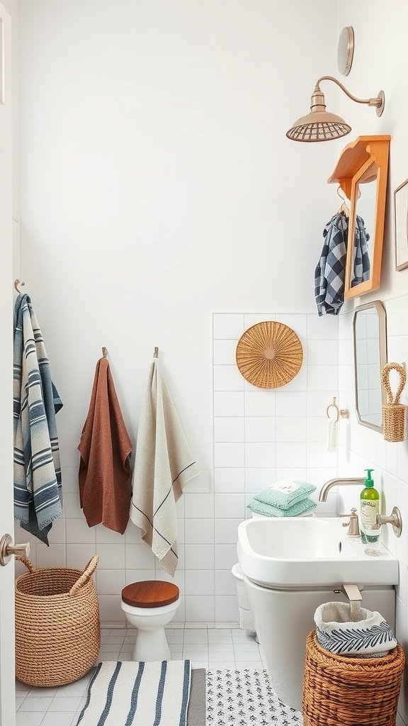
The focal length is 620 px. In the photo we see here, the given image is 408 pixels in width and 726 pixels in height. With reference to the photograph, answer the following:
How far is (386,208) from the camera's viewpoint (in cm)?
208

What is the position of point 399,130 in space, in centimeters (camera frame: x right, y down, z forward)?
(62, -73, 196)

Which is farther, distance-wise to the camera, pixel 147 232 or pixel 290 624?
pixel 147 232

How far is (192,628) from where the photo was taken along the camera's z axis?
114 inches

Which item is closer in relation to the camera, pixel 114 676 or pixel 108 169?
pixel 114 676

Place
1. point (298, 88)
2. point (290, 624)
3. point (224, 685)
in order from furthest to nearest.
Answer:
1. point (298, 88)
2. point (224, 685)
3. point (290, 624)

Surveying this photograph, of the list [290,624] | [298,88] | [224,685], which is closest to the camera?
[290,624]

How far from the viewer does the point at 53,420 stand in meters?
2.79

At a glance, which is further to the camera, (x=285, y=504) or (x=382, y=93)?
(x=285, y=504)

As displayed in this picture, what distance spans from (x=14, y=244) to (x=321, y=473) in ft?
5.85

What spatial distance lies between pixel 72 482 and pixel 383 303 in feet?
5.51

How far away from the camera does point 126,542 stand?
294 cm

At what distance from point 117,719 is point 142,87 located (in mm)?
2653

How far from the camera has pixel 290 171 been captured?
2902 mm

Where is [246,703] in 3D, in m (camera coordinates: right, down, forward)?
(0.16, 1.25, 2.27)

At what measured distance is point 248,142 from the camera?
9.52 feet

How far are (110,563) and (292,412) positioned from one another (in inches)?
44.0

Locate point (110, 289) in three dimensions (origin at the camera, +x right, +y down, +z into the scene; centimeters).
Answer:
(-44, -35, 292)

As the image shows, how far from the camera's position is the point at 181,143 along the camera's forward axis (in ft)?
9.53

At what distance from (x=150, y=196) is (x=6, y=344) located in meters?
1.78

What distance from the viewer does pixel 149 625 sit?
101 inches

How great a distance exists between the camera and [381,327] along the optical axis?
2.10 m

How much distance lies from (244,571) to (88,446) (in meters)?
1.08
